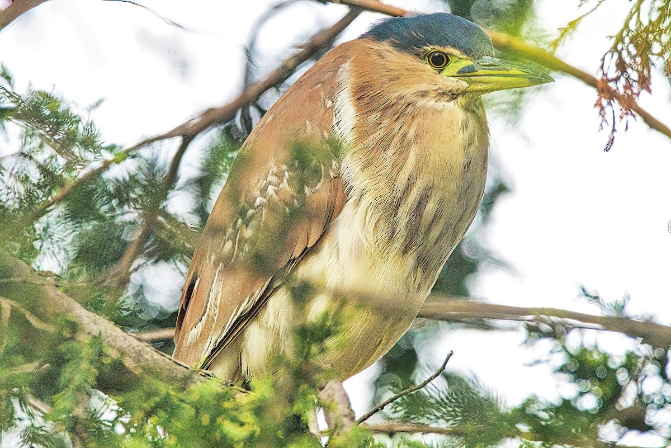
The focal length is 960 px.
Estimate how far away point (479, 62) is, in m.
0.729
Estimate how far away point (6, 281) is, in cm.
49.1
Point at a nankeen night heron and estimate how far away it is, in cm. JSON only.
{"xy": [346, 198], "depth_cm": 72.3}
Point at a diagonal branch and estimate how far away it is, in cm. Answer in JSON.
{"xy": [214, 113], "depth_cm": 71.2}
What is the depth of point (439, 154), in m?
0.735
